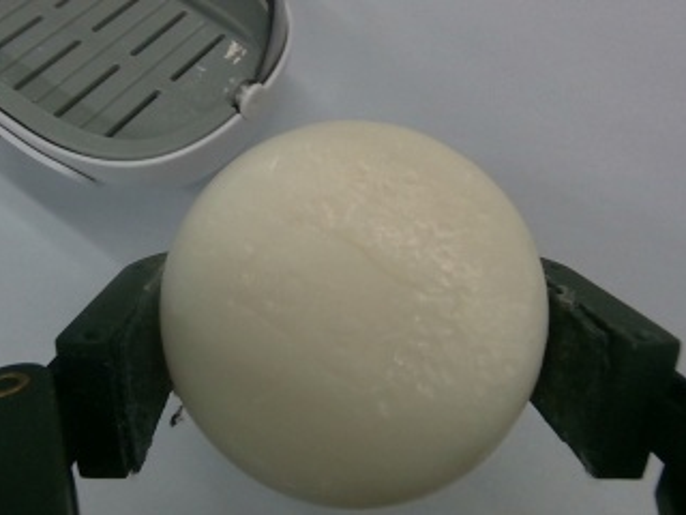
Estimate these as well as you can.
Q1. what is distance of the soap dish located at column 95, row 74 to the camera
(Unit: centimetres) Answer in JSON.
A1. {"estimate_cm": 13.7}

Q2. Let me know the depth of point column 46, row 228. (Unit: centimetres) Answer in JSON.
A2. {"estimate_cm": 16.4}

